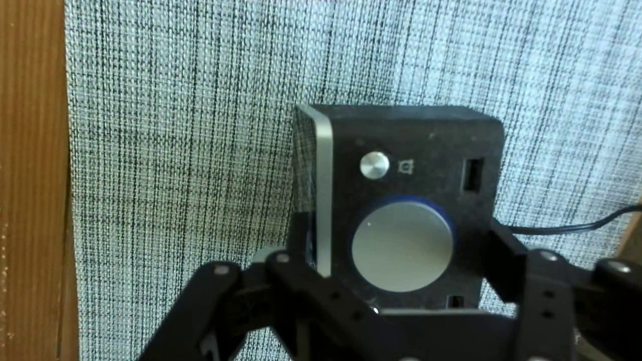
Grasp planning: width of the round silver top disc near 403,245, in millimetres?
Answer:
~38 millimetres
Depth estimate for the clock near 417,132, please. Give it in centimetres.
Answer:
~13.3 centimetres
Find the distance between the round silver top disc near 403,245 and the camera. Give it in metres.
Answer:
~0.143 metres
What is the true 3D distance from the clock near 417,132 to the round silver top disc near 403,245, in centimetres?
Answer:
~4.4 centimetres
